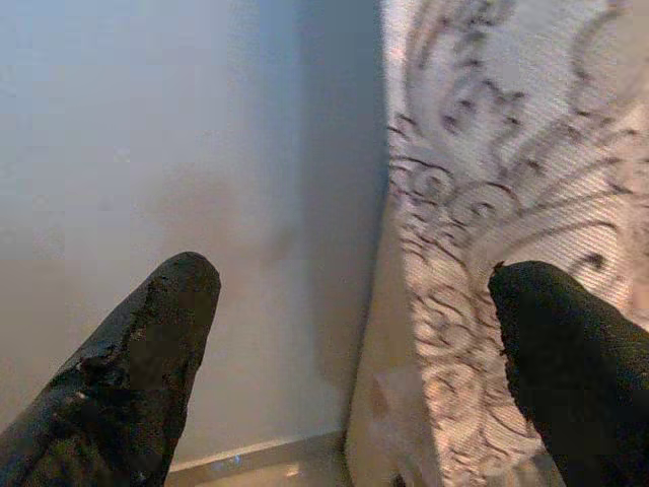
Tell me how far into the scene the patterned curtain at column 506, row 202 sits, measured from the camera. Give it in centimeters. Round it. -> 16 cm
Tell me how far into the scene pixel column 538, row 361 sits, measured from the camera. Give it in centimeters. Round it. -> 8 cm
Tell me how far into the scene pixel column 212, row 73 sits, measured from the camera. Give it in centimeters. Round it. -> 27 cm
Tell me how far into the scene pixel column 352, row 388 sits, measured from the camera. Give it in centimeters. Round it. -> 67 cm
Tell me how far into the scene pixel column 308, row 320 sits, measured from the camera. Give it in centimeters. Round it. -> 49 cm
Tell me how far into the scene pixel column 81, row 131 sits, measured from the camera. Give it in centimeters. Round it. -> 28 cm
